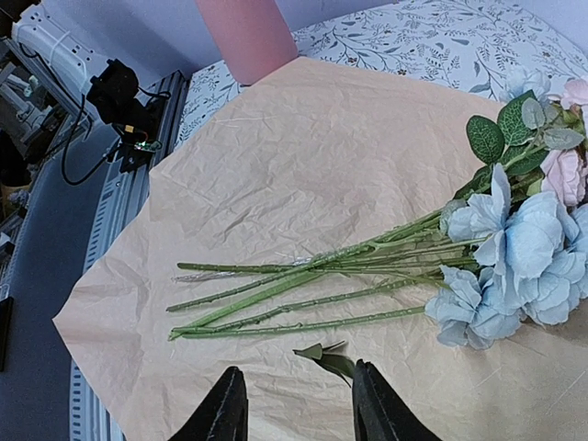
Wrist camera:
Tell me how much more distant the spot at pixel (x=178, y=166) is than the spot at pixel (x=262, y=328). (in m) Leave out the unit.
0.092
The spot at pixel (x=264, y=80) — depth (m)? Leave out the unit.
0.414
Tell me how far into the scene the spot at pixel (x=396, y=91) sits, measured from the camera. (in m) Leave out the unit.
0.361
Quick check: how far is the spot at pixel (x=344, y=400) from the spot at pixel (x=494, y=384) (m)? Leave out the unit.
0.115
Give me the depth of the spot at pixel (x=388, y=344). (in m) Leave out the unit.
0.223
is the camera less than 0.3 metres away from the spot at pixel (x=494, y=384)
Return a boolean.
True
